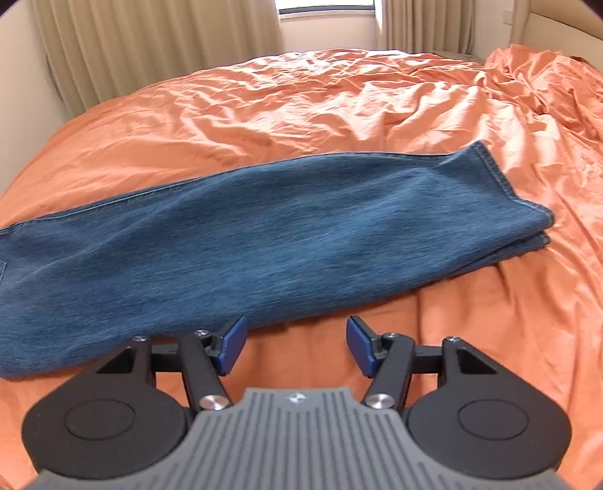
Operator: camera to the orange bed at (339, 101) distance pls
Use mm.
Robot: About 452 mm.
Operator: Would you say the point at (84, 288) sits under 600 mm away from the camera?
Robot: Yes.
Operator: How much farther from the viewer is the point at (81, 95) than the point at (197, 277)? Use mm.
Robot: About 903 mm.
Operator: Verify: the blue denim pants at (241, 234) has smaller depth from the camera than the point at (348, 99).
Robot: Yes.
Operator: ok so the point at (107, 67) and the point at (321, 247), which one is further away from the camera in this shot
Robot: The point at (107, 67).
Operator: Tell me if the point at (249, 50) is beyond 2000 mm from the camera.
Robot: No.
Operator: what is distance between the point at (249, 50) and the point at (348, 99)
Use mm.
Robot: About 1107 mm.
